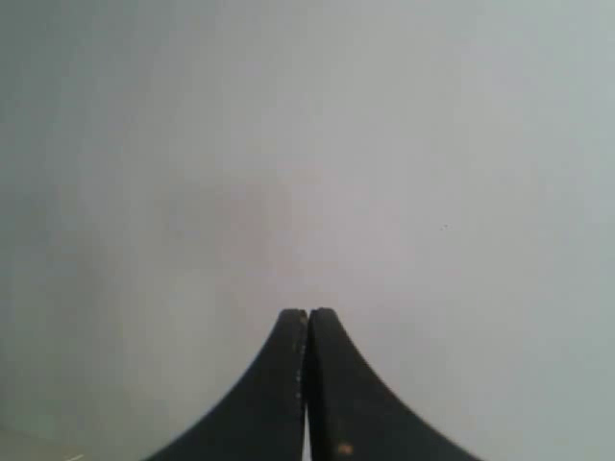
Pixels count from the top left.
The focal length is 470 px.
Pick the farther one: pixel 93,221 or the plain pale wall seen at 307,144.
pixel 93,221
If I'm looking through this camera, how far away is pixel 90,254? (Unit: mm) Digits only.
1052
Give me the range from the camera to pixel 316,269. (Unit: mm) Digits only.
799
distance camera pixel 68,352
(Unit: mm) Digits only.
1097
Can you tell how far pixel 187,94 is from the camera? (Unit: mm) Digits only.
909
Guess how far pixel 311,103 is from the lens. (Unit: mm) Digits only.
794
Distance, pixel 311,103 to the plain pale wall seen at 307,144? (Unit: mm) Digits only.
69
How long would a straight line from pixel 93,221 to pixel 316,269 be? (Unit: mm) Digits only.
546
